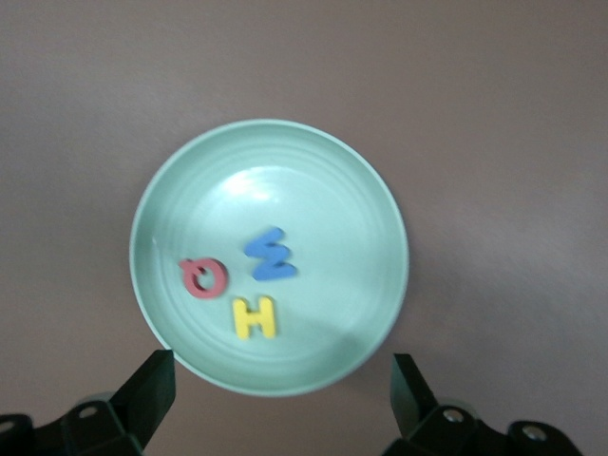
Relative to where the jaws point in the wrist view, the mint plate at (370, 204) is 7.3 centimetres up.
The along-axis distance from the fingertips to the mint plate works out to 11.2 centimetres.
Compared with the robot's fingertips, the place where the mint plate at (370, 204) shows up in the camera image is higher.
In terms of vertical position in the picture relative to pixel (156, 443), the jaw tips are further up.
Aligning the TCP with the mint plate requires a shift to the right.
